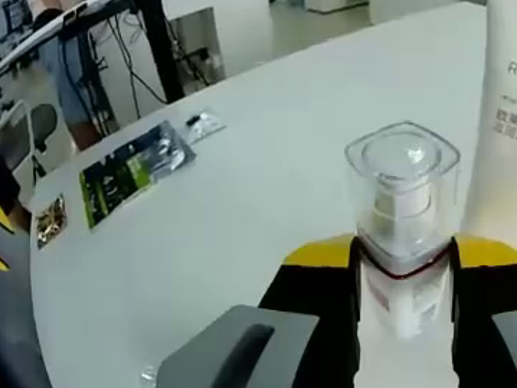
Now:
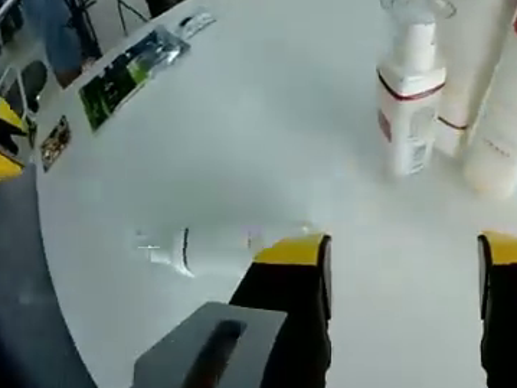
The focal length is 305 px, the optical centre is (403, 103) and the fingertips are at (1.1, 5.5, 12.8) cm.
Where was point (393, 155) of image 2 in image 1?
[396, 323]
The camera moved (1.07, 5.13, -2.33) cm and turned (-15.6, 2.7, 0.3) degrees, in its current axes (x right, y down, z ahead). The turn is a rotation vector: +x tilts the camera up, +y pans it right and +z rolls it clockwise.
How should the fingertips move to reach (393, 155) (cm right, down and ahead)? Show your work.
Match in image 1: (396, 323)
Lens distortion: too large to triangulate
Estimated depth: about 17.6 cm
Right of the camera = (x - centre x) * depth / focal length = (393 - 403) * 17.6 / 305 = -0.6 cm
Down from the camera = (y - centre y) * depth / focal length = (155 - 103) * 17.6 / 305 = 3.0 cm
Offset = (right, down, depth) - fingertips = (-0.6, 3.0, 17.6) - (1.1, 5.5, 12.8) = (-1.7, -2.5, 4.8) cm
Between the fingers? no
